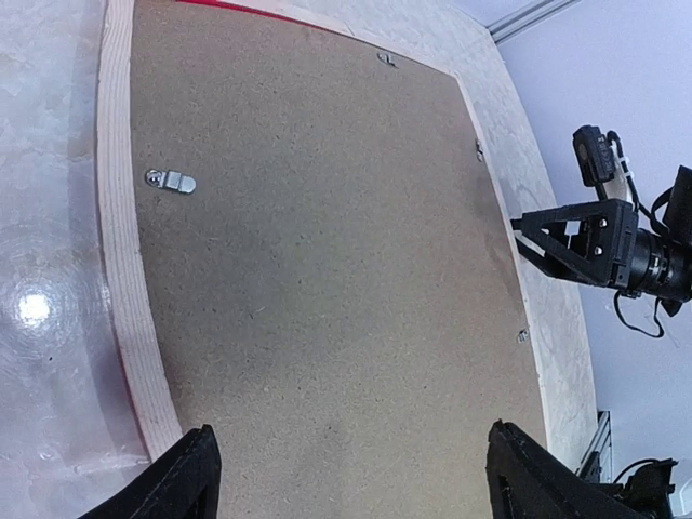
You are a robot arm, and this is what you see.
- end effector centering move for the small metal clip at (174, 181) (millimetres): 80 left / 49 up
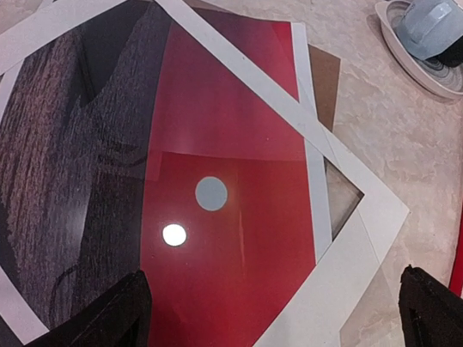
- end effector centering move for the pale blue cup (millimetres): 200 right / 94 up
